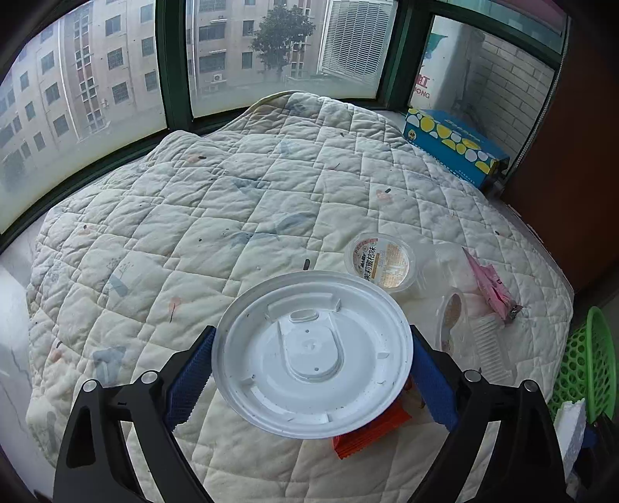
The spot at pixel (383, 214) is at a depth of 11.5 in.
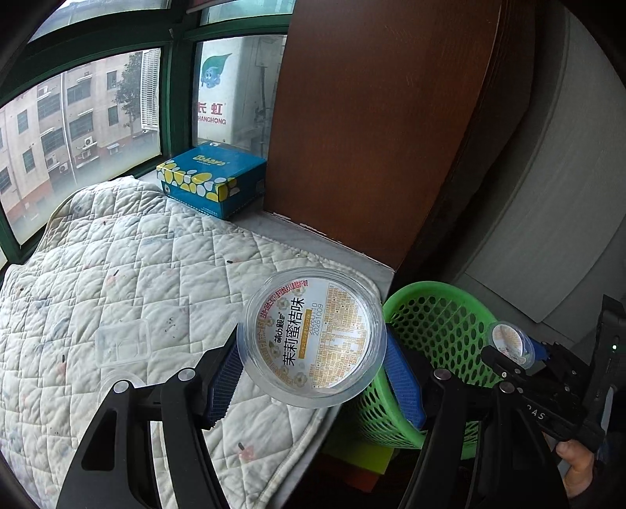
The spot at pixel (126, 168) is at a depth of 20.7 in.
